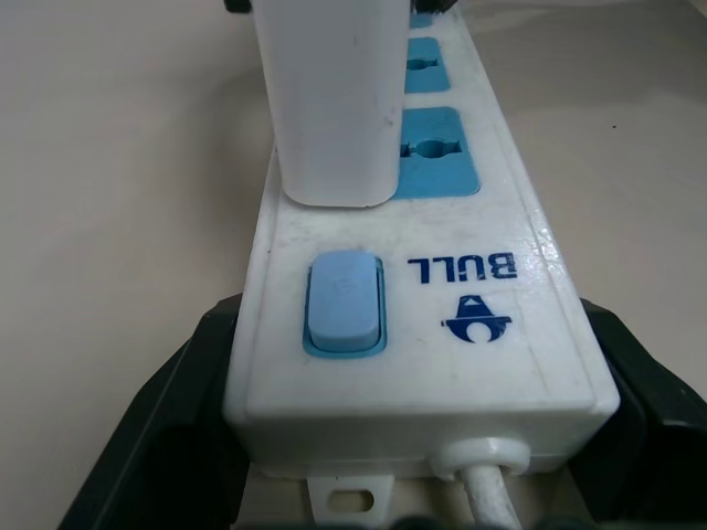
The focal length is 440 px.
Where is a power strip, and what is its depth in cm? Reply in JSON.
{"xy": [489, 375], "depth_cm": 6.2}
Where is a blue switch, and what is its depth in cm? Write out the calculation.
Location: (345, 322)
Edge pixels: (307, 304), (381, 304)
Size in pixels = 381 - 307 = 74 px
Physical size ≈ 1.2 cm
Depth = focal length * physical size / size in pixels = 440 * 1.2 / 74 = 7.1 cm
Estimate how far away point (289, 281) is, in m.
0.075
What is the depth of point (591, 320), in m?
0.076
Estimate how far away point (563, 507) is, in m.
0.079
